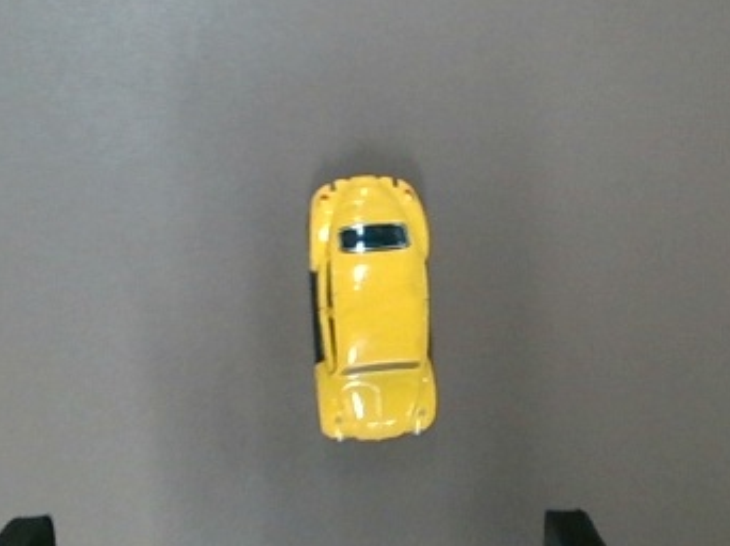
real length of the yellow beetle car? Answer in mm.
Roughly 106 mm.
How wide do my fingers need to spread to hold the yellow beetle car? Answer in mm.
46 mm, roughly.
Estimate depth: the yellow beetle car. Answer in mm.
Roughly 314 mm from the viewpoint.
